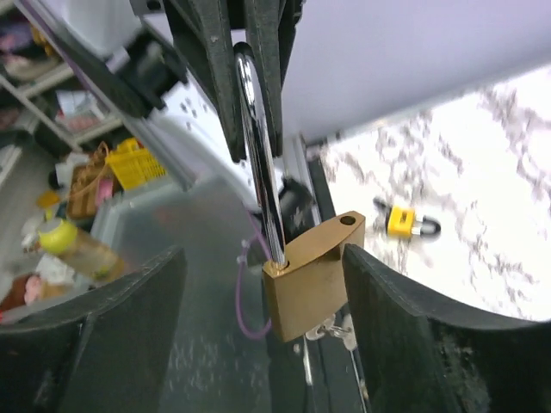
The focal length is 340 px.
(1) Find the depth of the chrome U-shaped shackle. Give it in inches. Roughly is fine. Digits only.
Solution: 4
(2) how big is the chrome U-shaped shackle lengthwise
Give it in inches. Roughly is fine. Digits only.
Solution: 3
